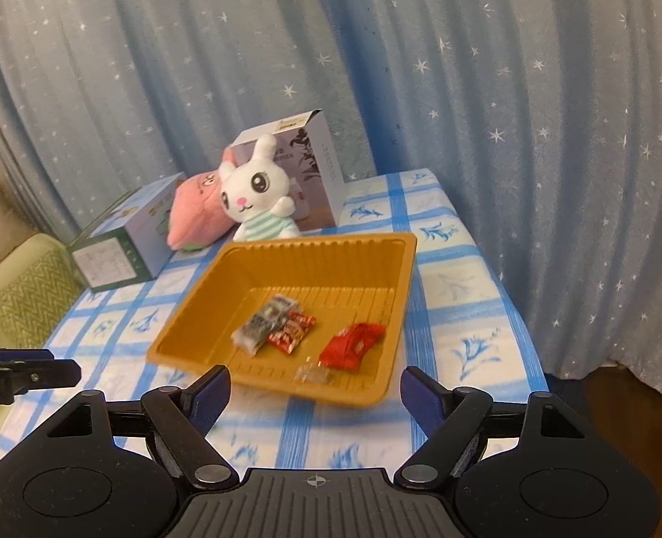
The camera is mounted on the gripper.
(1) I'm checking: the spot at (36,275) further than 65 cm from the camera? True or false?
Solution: True
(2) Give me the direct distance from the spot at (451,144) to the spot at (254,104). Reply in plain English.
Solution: The distance separating the spot at (451,144) and the spot at (254,104) is roughly 45.7 cm.
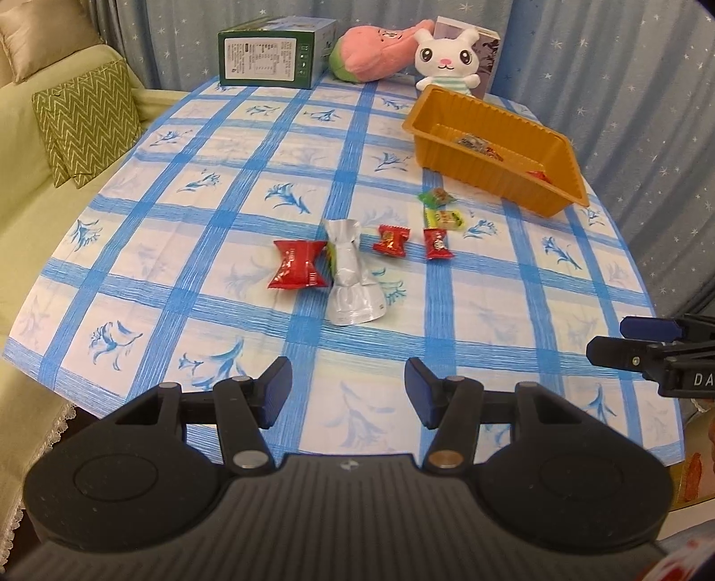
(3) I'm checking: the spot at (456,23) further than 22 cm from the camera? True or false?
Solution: True
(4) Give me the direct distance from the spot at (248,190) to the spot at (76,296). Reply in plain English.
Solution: The distance separating the spot at (248,190) and the spot at (76,296) is roughly 23.8 cm.
